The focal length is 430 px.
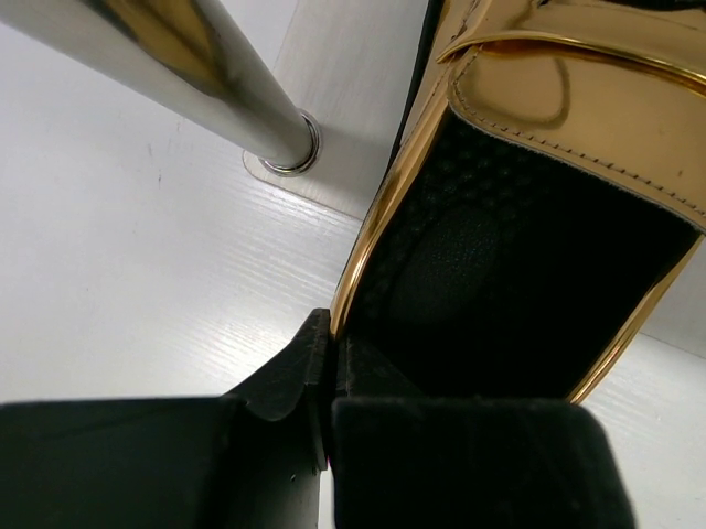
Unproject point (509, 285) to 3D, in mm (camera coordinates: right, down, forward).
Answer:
(58, 6, 163)

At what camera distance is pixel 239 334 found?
27.5cm

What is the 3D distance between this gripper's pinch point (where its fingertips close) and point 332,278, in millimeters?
118

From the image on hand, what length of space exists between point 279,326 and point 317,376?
191 millimetres

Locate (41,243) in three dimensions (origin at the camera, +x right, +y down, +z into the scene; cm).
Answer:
(-20.7, -1.8, 28.1)

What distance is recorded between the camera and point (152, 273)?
0.907 feet

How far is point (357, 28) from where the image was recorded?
7.53 inches

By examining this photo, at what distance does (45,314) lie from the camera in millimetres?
285

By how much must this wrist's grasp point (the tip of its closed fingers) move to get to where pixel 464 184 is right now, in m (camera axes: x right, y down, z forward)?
(0.047, -0.049, 0.013)

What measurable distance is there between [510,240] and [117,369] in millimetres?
260

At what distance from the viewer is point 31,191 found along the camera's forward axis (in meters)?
0.278

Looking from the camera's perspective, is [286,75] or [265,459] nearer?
[265,459]

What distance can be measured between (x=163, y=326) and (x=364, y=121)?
0.186m

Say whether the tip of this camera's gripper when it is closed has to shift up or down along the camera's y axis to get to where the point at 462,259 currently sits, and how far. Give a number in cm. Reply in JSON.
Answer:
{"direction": "up", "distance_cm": 2.0}

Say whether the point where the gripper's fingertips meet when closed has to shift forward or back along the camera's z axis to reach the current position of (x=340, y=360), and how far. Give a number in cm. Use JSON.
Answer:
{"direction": "back", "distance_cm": 5.2}

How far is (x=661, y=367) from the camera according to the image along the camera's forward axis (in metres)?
0.254

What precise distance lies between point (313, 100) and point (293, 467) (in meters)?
0.173

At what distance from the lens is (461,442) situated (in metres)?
0.032

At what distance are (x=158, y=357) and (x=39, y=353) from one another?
8.5 centimetres

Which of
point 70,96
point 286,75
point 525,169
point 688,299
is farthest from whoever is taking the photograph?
point 70,96

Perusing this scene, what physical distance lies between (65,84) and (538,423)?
13.20 inches

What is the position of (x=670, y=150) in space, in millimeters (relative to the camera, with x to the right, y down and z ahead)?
(78, -30, 106)

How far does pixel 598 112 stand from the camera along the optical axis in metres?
0.108

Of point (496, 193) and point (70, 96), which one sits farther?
point (70, 96)

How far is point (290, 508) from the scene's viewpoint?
64mm

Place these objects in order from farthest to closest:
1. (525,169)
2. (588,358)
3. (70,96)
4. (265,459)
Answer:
(70,96), (525,169), (588,358), (265,459)
